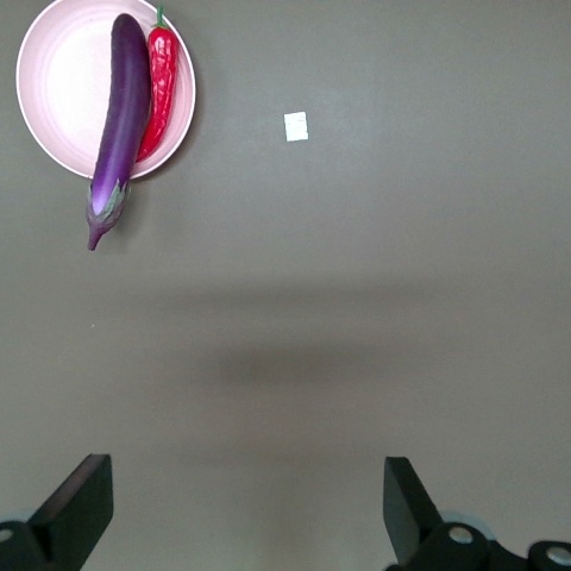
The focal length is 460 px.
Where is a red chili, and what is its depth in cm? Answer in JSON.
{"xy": [163, 42], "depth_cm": 48.0}
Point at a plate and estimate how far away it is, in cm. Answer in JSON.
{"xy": [66, 50], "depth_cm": 51.5}
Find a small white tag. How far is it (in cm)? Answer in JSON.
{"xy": [295, 121], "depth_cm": 52.3}
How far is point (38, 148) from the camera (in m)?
0.540
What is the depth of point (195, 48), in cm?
51.3
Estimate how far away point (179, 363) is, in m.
0.587
